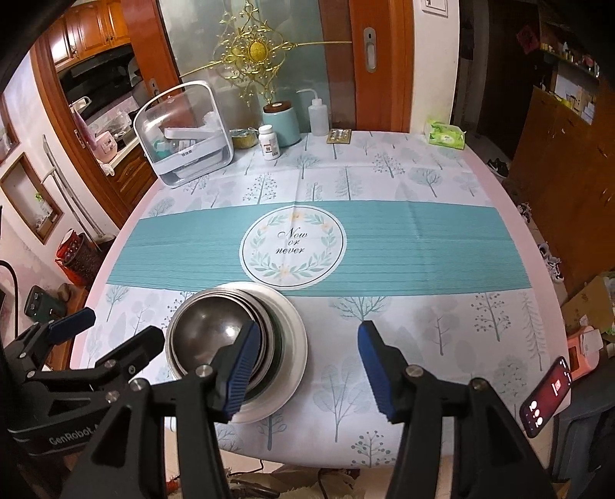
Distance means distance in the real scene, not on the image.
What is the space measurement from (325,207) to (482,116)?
11.349 feet

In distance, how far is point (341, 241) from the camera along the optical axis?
1.415 feet

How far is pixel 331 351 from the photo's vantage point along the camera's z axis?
319mm

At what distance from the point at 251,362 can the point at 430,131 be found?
82.0 cm

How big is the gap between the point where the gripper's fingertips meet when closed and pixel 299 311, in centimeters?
23.6

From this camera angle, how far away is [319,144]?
2.182 feet

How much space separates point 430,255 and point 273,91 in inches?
27.97

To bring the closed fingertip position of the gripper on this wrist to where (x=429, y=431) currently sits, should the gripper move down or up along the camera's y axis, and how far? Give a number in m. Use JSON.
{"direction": "down", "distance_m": 0.017}

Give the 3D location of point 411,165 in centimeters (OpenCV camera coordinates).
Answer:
(28.1, -26.8, 55.7)

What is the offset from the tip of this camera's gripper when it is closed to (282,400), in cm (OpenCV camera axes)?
(-3.5, 14.1, 13.9)

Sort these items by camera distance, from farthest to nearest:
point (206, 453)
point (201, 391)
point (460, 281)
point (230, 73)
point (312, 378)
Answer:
point (230, 73) > point (460, 281) > point (312, 378) > point (201, 391) > point (206, 453)

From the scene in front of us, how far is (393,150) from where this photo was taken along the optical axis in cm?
60.8

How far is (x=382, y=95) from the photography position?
60.0 centimetres

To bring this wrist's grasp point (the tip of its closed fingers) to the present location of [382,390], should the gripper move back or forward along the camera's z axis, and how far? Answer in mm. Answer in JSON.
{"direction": "back", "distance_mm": 44}

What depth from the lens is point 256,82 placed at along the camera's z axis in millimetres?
609

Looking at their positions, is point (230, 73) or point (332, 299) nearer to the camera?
point (332, 299)

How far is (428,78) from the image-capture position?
50.4 cm

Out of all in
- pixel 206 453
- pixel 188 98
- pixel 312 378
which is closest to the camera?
pixel 206 453

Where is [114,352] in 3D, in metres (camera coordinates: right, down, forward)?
(-0.101, 0.046, 0.085)

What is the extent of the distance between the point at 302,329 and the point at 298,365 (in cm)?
5.3

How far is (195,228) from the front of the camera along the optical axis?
0.51 m

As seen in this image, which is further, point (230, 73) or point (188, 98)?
point (230, 73)

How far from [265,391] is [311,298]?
0.528ft

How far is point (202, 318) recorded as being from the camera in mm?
268

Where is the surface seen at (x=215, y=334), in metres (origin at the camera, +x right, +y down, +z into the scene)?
(-0.113, 0.086, 0.261)

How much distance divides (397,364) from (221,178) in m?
0.67

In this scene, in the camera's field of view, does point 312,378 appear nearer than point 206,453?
No
